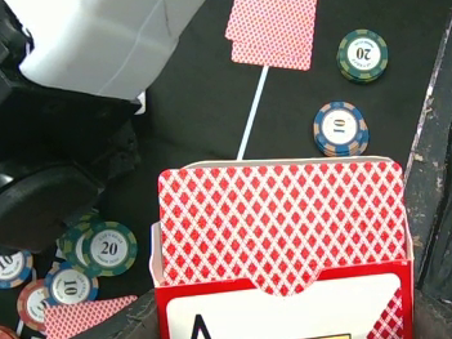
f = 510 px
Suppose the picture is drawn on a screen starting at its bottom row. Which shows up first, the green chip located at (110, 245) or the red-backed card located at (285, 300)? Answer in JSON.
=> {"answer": "the red-backed card"}
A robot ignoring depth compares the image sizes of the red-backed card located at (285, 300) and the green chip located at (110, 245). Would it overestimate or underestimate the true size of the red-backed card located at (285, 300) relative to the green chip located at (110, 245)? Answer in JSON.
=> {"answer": "overestimate"}
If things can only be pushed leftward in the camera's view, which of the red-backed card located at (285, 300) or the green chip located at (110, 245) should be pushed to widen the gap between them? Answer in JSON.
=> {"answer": "the green chip"}
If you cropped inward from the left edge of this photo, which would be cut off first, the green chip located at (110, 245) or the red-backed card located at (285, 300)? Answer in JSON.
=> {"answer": "the green chip"}
